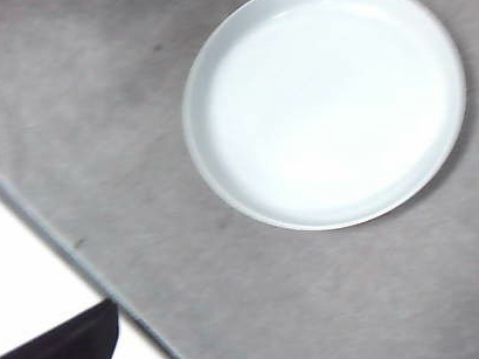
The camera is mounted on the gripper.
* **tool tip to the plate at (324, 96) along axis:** 258 mm
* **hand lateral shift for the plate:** right: 8 mm
